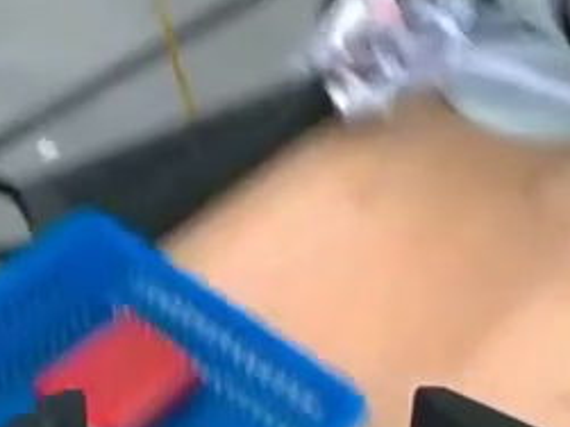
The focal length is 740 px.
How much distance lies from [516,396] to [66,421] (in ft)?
0.924

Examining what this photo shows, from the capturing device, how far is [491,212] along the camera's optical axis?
1.370 ft

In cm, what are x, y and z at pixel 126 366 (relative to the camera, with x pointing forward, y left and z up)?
(29.8, 6.7, -6.4)

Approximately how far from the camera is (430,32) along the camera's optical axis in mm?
447

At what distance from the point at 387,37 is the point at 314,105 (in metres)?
0.057

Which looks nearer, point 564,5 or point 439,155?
point 564,5

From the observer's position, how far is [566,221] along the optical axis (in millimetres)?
416

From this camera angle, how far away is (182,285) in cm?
29.7

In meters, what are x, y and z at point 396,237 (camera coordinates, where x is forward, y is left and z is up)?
(0.401, -0.057, -0.013)

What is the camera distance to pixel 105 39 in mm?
2142

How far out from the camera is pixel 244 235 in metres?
0.396

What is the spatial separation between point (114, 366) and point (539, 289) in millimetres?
213

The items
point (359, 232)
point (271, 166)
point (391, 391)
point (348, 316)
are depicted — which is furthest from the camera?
point (271, 166)

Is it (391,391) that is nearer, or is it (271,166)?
(391,391)

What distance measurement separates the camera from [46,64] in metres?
2.051

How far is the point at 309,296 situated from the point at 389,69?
152 millimetres

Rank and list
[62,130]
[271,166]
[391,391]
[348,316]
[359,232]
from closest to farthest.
[391,391] → [348,316] → [359,232] → [271,166] → [62,130]

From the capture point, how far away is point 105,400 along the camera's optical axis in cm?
28.4

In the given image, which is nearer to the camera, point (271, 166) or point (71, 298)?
point (71, 298)

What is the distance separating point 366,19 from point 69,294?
0.807 feet

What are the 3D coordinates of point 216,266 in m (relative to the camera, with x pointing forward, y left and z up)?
(0.378, 0.036, -0.028)

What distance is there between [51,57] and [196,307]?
195.1 centimetres

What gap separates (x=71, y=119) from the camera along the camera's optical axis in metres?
1.881
